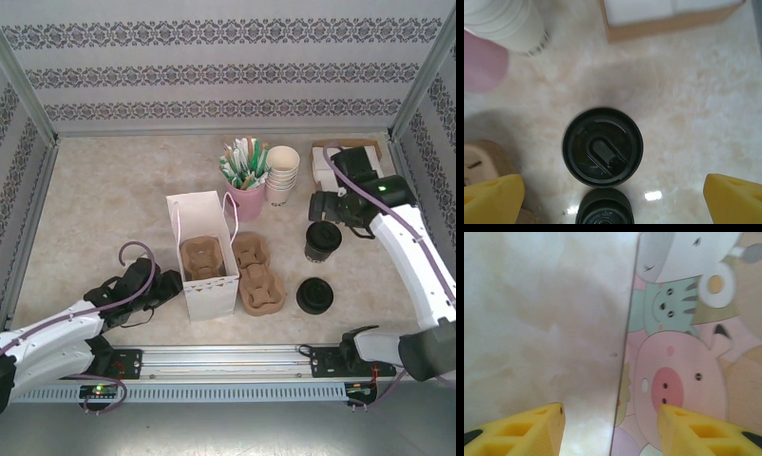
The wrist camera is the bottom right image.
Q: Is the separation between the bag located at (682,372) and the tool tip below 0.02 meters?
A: nope
